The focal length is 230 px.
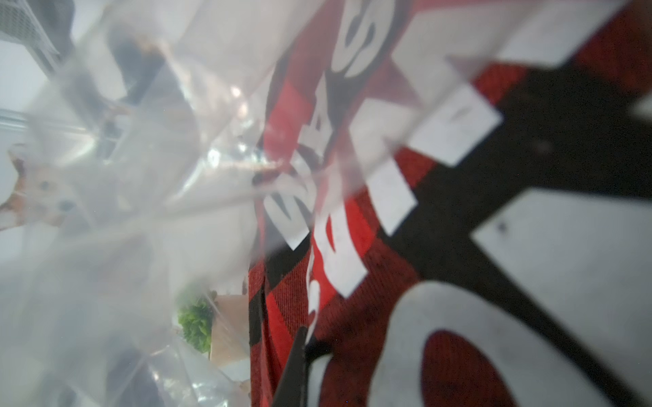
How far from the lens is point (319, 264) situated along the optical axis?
0.103 meters

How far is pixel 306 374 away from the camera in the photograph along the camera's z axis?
0.072 m

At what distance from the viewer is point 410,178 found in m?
0.064

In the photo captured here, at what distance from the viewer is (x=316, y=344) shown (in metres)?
0.085

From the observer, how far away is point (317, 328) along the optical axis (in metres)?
0.091
